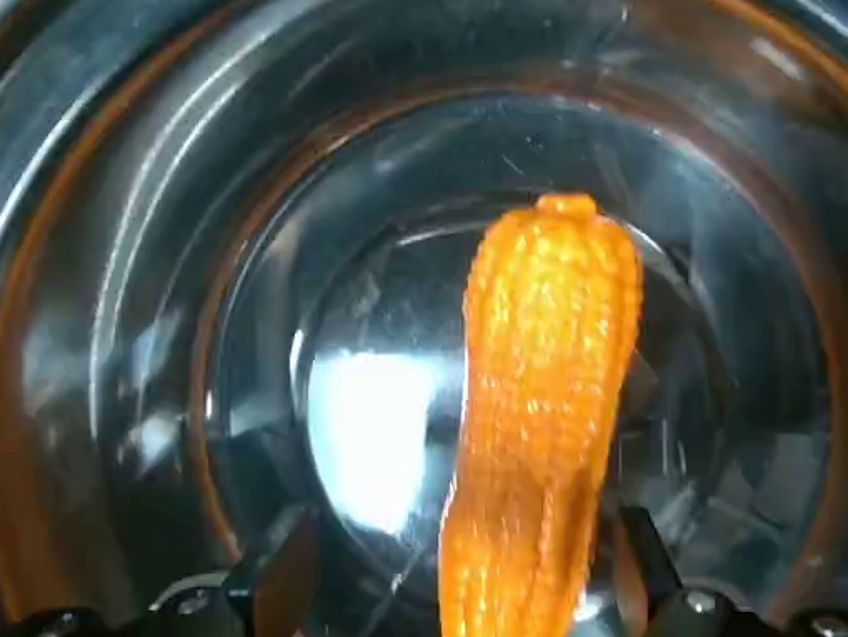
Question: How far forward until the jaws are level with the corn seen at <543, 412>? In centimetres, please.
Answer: 1.0 cm.

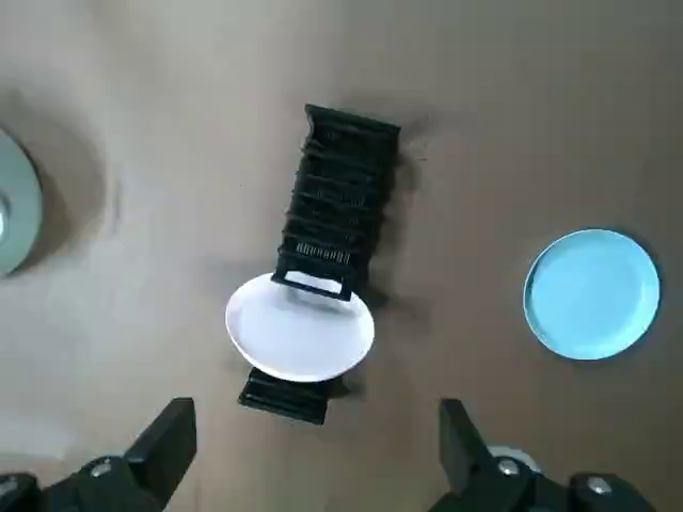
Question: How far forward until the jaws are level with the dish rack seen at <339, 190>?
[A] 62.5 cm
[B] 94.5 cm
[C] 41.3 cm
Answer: [C] 41.3 cm

